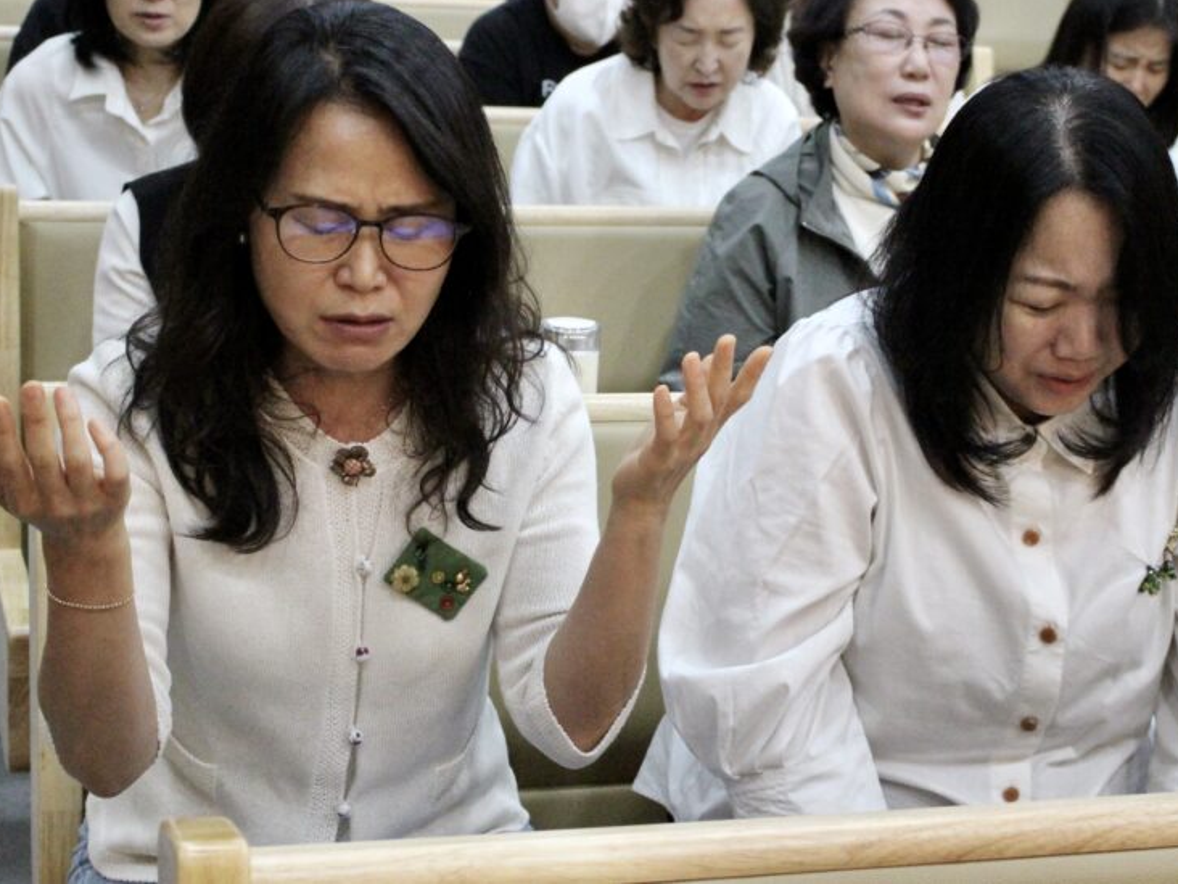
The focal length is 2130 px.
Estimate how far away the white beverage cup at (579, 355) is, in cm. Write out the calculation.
Edges: (584, 318), (585, 394)
Actual size ≈ 10.1 cm
Apparent size = √((585 - 584)² + (394 - 318)²) = 76 px
Distance from the camera = focal length · actual size / apparent size = 2130 · 10.1 / 76 = 283.1 cm
